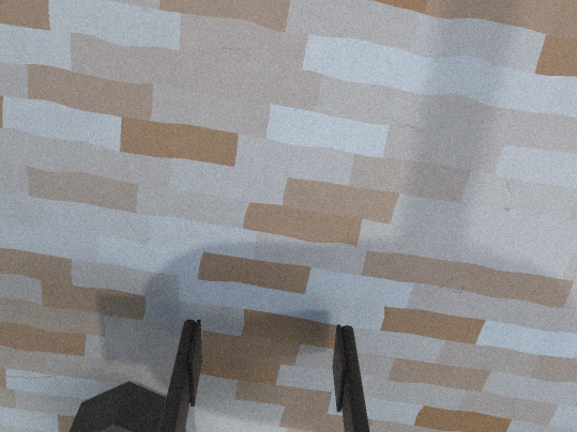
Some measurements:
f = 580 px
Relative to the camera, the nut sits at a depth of 16 cm.
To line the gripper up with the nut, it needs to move 4 cm left.
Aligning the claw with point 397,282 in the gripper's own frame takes 3 cm right and 2 cm up.
